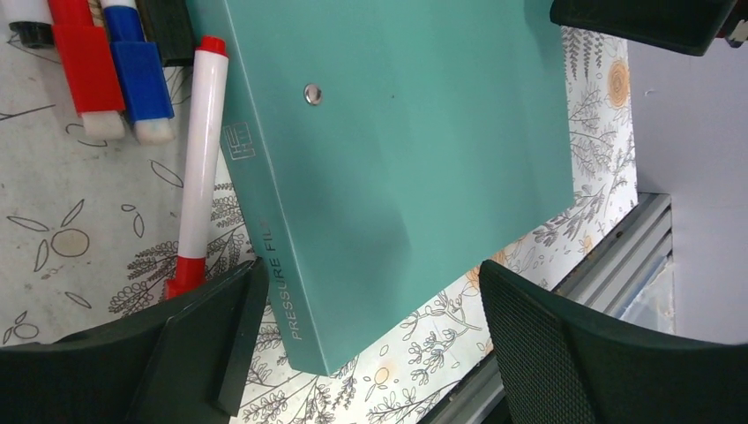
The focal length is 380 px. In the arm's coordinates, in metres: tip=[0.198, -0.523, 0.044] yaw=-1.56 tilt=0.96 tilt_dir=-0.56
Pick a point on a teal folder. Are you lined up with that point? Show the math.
Teal folder: at (396, 178)
Where the gripper would land if it went straight down: (349, 257)
Gap right in the picture ≈ 0.028 m
Gap up in the picture ≈ 0.034 m
Picture right, in the arm's axes = (cos(yaw), sin(yaw)) = (cos(-1.56), sin(-1.56)) = (0.011, -1.000)
Picture up, in the arm's axes = (-sin(yaw), cos(yaw)) = (1.000, 0.011)
Move = gap right × picture right + gap up × picture up = 0.028 × (0.011, -1.000) + 0.034 × (1.000, 0.011) = (0.034, -0.028) m
Target = tip + move = (0.198, -0.523) + (0.034, -0.028) = (0.232, -0.551) m
Length of the move = √(0.034² + (-0.028)²) = 0.044 m
Lined up (within 0.02 m)? 0.044 ≥ 0.02, so no
